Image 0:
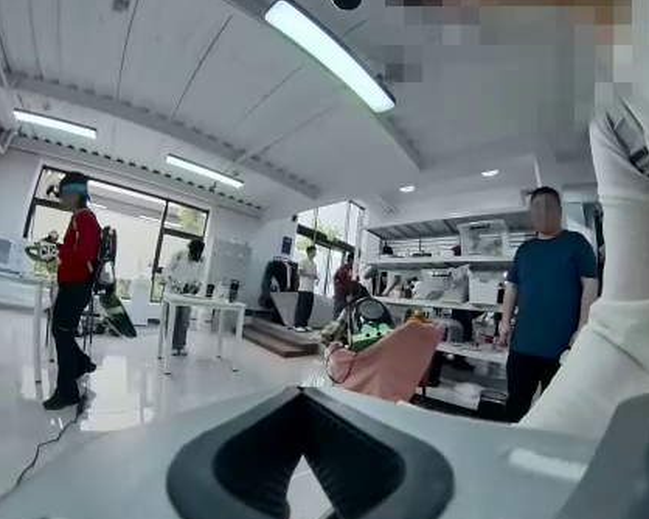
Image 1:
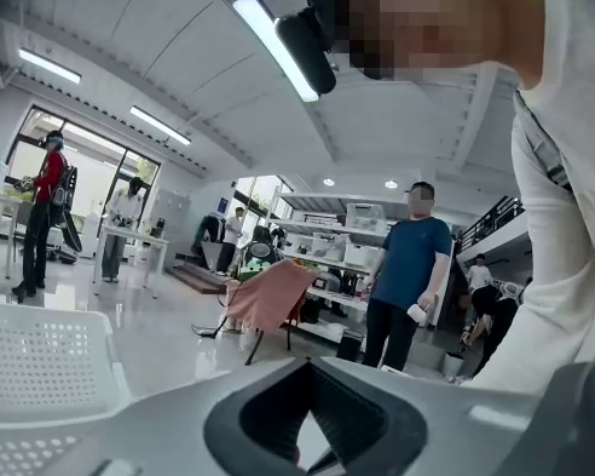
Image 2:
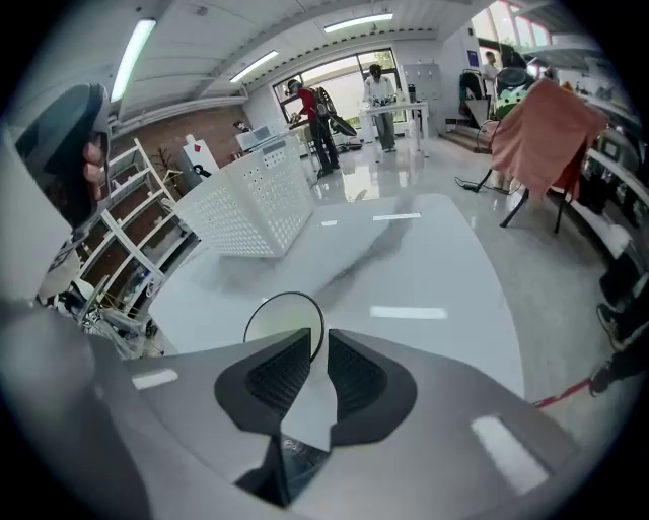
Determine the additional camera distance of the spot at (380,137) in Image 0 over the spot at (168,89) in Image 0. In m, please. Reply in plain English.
The range offset of the spot at (380,137) in Image 0 beyond the spot at (168,89) in Image 0 is 0.81 m.

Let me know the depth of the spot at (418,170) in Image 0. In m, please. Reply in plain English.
The distance between the lens and the spot at (418,170) in Image 0 is 2.87 m.

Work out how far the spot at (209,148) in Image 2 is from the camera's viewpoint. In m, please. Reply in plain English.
Along the camera's viewing axis, the spot at (209,148) in Image 2 is 2.83 m out.

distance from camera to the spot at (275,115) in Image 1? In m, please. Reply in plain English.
Looking through the camera, the spot at (275,115) in Image 1 is about 2.48 m away.

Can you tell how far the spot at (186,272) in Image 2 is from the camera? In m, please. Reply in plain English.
The spot at (186,272) in Image 2 sits 0.48 m from the camera.

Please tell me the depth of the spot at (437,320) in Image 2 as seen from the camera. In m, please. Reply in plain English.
The spot at (437,320) in Image 2 appears at a camera distance of 0.16 m.

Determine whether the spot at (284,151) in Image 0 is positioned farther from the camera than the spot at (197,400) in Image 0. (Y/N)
Y.

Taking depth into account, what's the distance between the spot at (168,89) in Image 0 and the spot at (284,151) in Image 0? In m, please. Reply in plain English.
Taking depth into account, the spot at (168,89) in Image 0 and the spot at (284,151) in Image 0 are 1.66 m apart.

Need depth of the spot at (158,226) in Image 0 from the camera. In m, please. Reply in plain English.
The distance from the camera to the spot at (158,226) in Image 0 is 3.99 m.

